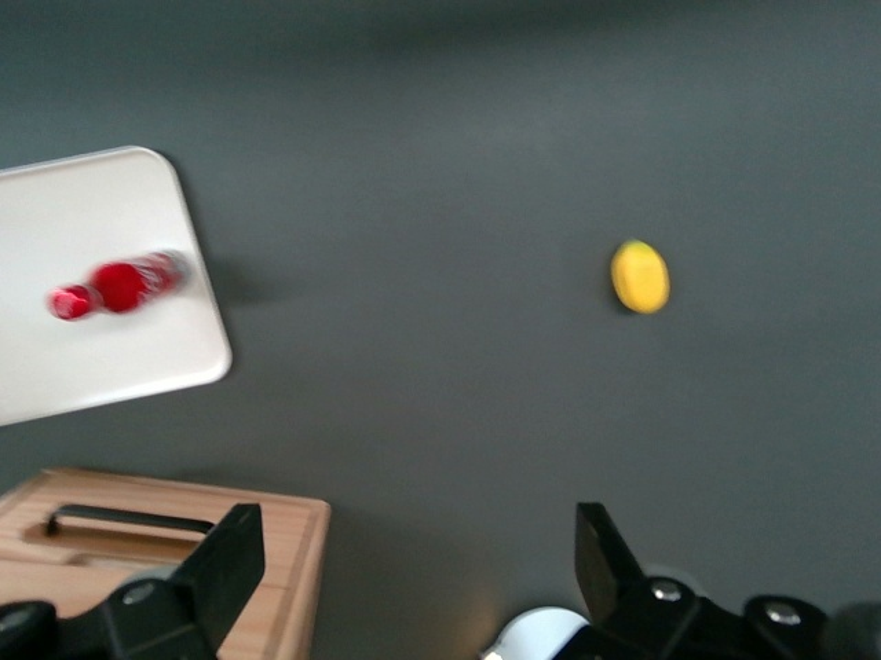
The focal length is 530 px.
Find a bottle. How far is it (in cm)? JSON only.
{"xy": [117, 288], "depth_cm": 46.2}
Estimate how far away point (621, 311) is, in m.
0.655
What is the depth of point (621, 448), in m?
0.696
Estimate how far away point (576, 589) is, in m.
0.737
